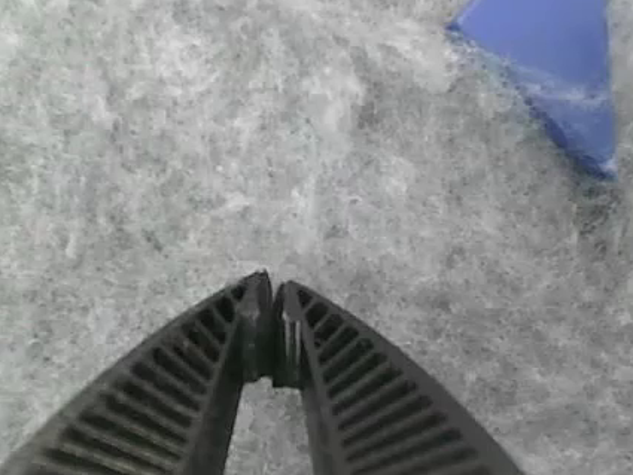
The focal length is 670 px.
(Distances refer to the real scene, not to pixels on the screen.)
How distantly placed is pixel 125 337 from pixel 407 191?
0.063 m

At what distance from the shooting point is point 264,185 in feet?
0.441

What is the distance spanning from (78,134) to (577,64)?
0.102m

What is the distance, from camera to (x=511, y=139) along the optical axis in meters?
0.141

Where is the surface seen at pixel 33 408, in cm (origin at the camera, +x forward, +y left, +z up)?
(12.9, 5.3, -3.2)

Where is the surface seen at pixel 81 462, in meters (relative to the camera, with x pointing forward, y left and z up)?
(0.086, 0.029, -0.028)

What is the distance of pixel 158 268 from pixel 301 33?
5.5cm

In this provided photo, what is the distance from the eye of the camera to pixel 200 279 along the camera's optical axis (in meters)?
0.133

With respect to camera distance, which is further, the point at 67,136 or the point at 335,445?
the point at 67,136

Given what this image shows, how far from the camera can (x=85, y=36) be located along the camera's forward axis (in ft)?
0.424

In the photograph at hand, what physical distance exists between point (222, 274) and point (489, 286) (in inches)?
2.16

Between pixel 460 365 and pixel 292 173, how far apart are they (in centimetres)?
5.2

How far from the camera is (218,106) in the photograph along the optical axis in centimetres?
13.3

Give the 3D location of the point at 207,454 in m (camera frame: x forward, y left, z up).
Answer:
(0.096, 0.015, -0.030)

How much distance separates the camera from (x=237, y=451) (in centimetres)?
13.6

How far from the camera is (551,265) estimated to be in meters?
0.144

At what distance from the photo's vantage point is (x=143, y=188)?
0.131m

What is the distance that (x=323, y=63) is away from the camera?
136 mm

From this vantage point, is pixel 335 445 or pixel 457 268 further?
pixel 457 268

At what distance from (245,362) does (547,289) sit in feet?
0.221

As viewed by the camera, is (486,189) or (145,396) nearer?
(145,396)
